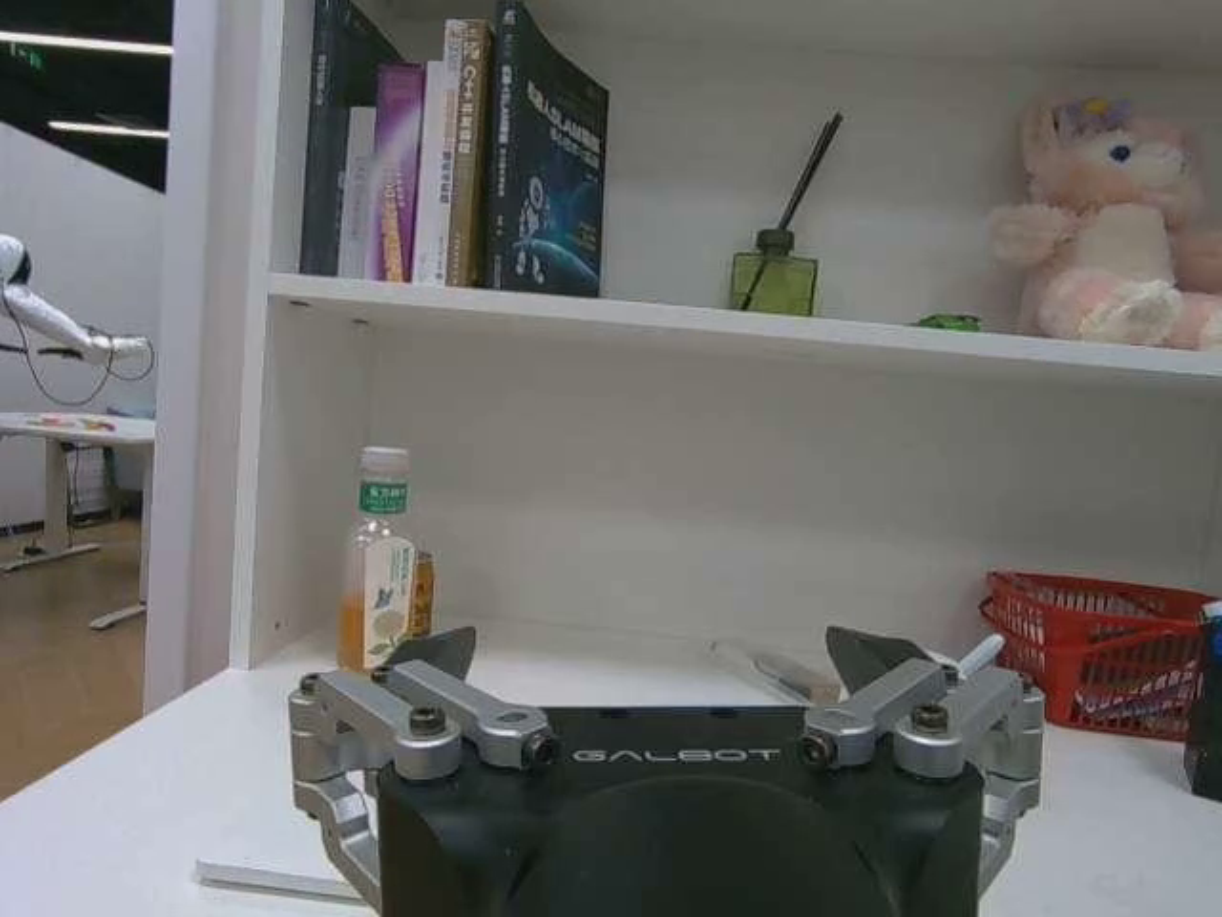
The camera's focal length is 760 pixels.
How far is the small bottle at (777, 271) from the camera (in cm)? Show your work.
Real span: about 8.4 cm
Edges: (734, 269), (816, 274)
Span in pixels = sqrt((816 - 734)^2 + (274 - 269)^2) = 82 px
Distance from the camera = focal length * real span / span in pixels = 760 * 8.4 / 82 = 77.9 cm
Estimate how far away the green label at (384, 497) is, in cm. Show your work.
Real span: about 4.0 cm
Edges: (359, 497), (407, 497)
Span in pixels = 407 - 359 = 48 px
Distance from the camera = focal length * real span / span in pixels = 760 * 4.0 / 48 = 63.3 cm
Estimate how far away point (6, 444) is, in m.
3.872
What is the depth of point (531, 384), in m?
0.844
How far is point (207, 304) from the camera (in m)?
0.867
